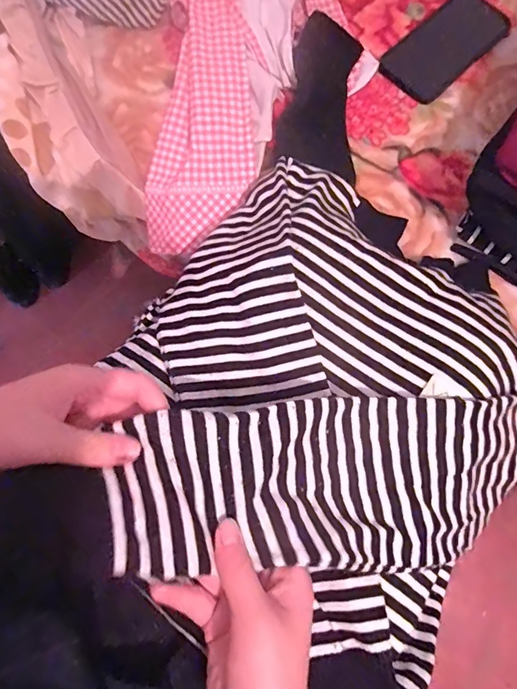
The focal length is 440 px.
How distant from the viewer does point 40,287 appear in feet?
3.851

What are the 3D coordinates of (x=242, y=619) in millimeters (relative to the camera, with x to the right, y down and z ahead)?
(-9, 156, 254)

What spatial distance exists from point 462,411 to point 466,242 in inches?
7.70

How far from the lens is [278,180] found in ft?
1.391

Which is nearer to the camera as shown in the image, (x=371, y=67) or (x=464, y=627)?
(x=371, y=67)

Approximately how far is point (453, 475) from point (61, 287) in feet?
3.652

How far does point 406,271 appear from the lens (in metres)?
0.385

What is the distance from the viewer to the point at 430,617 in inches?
14.94

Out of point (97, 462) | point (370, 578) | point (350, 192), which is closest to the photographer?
point (97, 462)

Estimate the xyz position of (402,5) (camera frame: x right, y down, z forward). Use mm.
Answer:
(178, -421, 541)

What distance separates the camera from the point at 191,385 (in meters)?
0.367

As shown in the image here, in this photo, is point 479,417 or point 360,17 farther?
point 360,17

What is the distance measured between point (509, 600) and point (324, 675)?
920 millimetres

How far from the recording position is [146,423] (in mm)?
278

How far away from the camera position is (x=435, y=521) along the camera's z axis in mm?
334

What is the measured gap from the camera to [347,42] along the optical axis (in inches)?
19.13

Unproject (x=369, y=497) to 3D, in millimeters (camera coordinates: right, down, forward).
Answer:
(82, 113, 328)

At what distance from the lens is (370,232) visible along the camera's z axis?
0.457 meters

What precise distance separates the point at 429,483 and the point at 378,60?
471 millimetres

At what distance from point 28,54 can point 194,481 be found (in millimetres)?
507

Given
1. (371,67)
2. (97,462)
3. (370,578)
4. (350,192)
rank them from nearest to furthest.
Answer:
1. (97,462)
2. (370,578)
3. (350,192)
4. (371,67)

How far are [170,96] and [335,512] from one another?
18.24 inches

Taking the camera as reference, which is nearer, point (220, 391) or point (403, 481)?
point (403, 481)
